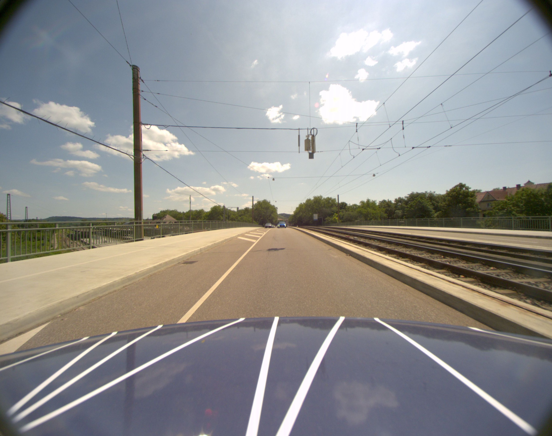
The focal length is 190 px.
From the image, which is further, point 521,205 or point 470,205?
point 470,205

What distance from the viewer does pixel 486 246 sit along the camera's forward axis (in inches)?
321

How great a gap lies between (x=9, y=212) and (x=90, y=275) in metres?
72.1

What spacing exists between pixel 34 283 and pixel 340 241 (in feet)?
39.8

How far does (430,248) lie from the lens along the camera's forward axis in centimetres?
803

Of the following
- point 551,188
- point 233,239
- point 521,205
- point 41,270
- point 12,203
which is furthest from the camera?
point 12,203

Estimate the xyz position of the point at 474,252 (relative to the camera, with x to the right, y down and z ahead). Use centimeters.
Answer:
(726, 119, 714)

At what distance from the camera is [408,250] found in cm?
836

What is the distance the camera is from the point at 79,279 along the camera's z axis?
4.91 m

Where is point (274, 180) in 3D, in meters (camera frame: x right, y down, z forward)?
(-0.38, -5.63, 27.85)

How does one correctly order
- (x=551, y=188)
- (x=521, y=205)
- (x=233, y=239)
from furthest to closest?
(x=521, y=205) > (x=551, y=188) > (x=233, y=239)

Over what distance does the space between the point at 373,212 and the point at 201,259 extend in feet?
263

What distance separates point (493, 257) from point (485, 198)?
67.7m

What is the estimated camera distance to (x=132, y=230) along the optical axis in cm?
1107

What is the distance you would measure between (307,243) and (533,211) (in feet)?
148

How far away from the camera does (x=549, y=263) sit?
5.88 metres

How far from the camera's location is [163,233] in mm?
14053

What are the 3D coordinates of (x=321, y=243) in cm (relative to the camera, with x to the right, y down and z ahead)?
(280, 144, 1231)

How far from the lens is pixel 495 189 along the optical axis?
54911mm

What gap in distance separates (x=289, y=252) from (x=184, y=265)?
4517 mm

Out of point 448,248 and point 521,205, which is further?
point 521,205

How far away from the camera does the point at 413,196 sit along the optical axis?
72.1 m

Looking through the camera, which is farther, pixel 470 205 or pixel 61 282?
pixel 470 205
